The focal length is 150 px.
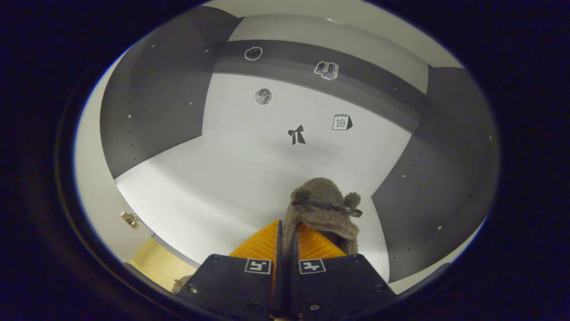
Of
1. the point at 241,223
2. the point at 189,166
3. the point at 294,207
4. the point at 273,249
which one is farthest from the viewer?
the point at 189,166

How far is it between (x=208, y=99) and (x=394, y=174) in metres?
0.490

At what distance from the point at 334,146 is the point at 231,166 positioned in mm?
218

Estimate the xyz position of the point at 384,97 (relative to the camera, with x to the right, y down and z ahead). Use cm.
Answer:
(19.5, -14.9, 20.2)

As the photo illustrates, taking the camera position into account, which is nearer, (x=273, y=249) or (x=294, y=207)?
(x=273, y=249)

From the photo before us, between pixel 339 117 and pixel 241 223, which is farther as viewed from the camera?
pixel 339 117

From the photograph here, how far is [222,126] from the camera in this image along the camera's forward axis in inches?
12.72

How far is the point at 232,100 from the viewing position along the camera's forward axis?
285 millimetres

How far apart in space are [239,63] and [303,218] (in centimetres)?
36.2

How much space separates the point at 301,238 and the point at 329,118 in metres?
0.240

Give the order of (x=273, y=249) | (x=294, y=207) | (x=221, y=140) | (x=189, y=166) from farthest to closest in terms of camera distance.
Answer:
(x=221, y=140) → (x=189, y=166) → (x=294, y=207) → (x=273, y=249)

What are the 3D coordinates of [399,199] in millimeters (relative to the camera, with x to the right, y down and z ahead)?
(216, 76, 199)

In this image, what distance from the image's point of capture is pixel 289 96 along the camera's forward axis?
0.255m

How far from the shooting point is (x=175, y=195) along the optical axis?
0.542 ft

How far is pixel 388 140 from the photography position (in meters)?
0.238

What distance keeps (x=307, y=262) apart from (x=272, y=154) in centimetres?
27.8

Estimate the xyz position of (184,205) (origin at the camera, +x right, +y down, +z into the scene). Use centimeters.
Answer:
(-14.6, 6.7, 15.8)

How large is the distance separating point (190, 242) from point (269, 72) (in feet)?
1.159

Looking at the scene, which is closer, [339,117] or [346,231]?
[346,231]

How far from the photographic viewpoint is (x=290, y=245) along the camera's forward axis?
9.9cm

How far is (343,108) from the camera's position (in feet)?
0.786

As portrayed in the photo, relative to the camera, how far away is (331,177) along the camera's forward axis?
314 millimetres

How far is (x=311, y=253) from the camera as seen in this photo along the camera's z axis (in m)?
0.084
